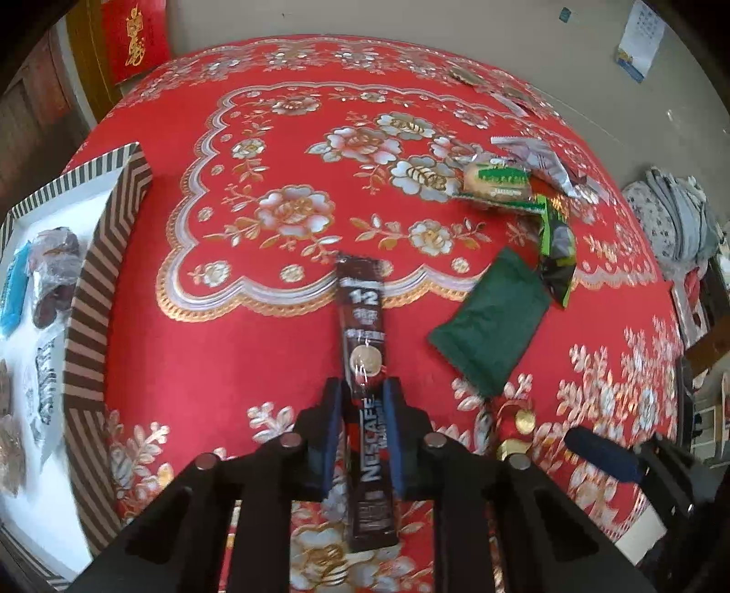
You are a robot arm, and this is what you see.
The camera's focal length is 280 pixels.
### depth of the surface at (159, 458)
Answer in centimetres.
~10.1 cm

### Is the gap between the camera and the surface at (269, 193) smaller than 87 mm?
nope

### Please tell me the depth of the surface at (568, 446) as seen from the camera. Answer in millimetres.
~114 mm

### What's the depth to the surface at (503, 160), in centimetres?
~17.1 cm

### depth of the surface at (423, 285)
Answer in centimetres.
~15.7 cm

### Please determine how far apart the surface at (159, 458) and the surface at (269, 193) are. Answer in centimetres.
~17.1 cm

